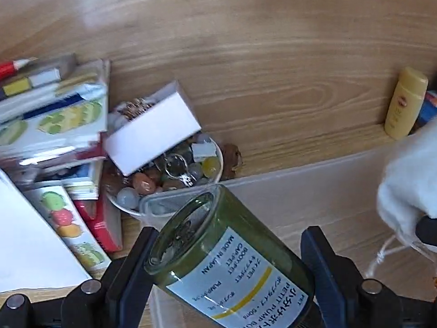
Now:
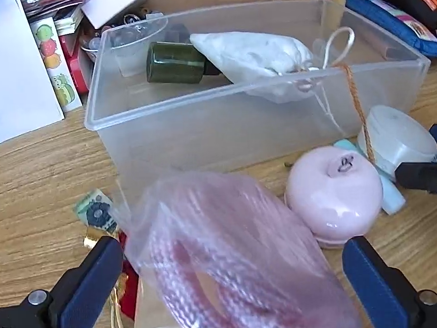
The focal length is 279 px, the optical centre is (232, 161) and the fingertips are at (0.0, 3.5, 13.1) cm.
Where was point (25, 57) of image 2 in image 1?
[28, 230]
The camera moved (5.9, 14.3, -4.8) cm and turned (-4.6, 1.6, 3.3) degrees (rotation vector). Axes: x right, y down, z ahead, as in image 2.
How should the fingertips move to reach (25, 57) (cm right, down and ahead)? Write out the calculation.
Match in image 1: (28, 230)
Lens distortion: too large to triangulate
Depth ~ 19.8 cm
Right of the camera ~ -19.9 cm
Down from the camera ~ -10.0 cm
Offset = (right, down, depth) - fingertips = (-19.9, -10.0, 19.8) - (0.0, 3.5, 13.1) = (-19.9, -13.5, 6.7) cm
Would closing now pinch that exact spot? no
